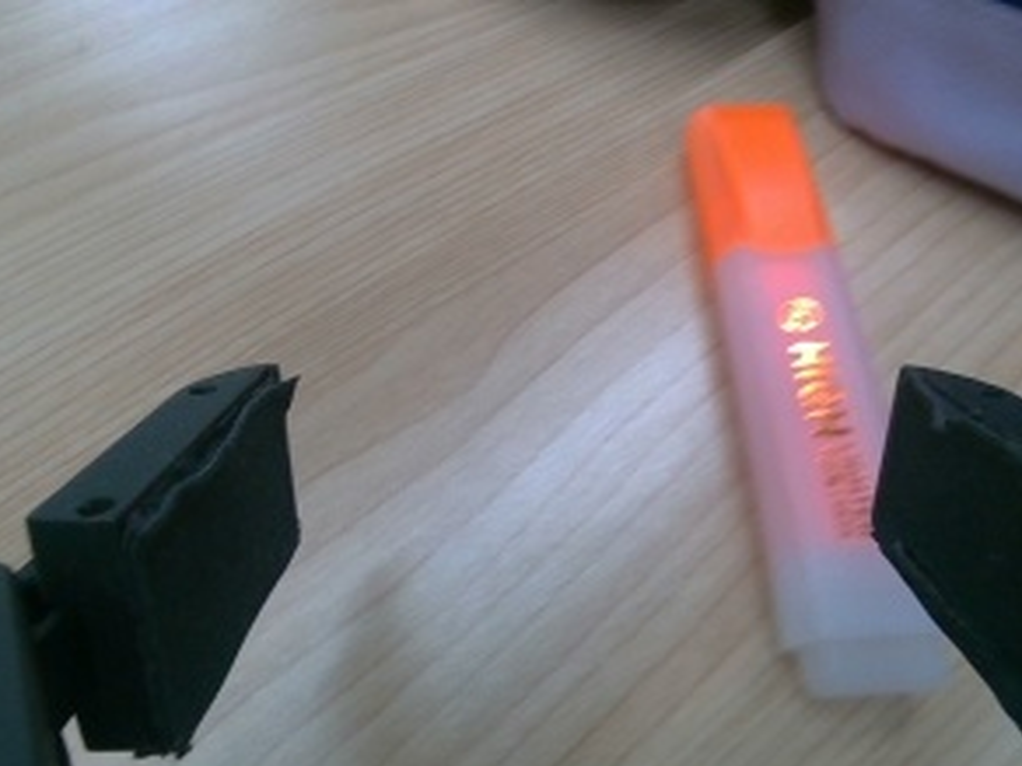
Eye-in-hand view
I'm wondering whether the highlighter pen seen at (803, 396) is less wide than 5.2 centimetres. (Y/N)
Y
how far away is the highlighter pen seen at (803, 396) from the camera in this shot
13.1 centimetres
